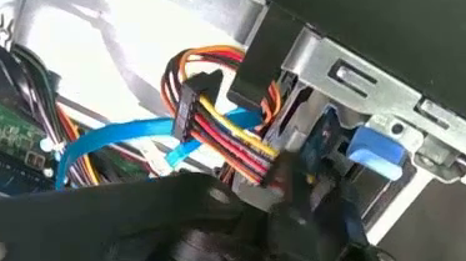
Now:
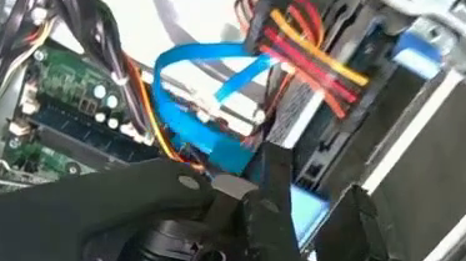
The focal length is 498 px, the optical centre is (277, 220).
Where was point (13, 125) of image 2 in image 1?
out of view
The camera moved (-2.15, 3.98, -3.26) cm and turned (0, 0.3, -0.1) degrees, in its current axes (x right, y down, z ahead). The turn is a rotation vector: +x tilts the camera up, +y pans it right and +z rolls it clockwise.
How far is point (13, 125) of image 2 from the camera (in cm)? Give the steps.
Match in image 1: out of view, so can't triangulate
Depth by eye ≈ 32.8 cm
